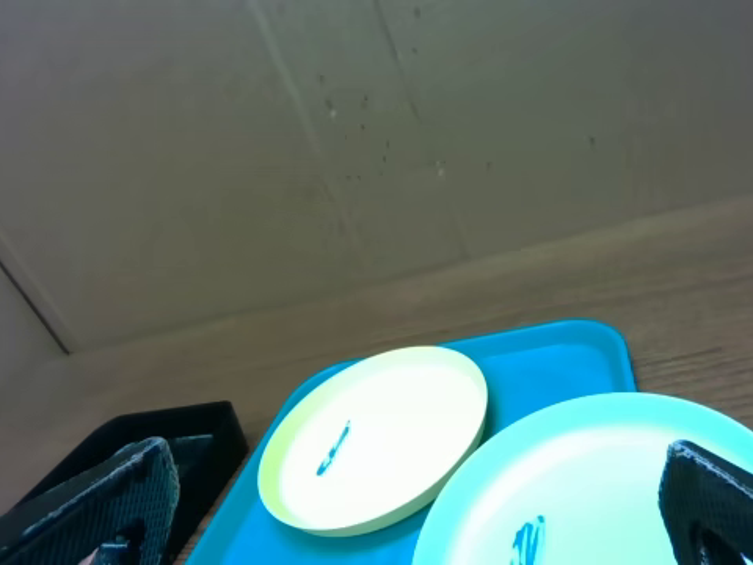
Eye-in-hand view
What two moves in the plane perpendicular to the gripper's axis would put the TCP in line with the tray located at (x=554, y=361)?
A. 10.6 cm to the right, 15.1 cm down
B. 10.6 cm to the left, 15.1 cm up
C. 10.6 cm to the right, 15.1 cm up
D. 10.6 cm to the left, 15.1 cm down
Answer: A. 10.6 cm to the right, 15.1 cm down
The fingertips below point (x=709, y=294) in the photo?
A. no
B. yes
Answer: B. yes
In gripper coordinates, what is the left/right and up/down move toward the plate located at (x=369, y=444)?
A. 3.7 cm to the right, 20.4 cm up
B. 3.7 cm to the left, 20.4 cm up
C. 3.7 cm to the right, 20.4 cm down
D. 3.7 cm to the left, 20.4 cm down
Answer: D. 3.7 cm to the left, 20.4 cm down
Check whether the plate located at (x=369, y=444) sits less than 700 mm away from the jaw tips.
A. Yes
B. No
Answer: A. Yes
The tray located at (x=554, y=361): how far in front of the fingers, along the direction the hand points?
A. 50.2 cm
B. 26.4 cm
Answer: B. 26.4 cm
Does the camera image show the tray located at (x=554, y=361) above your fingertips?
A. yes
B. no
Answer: A. yes
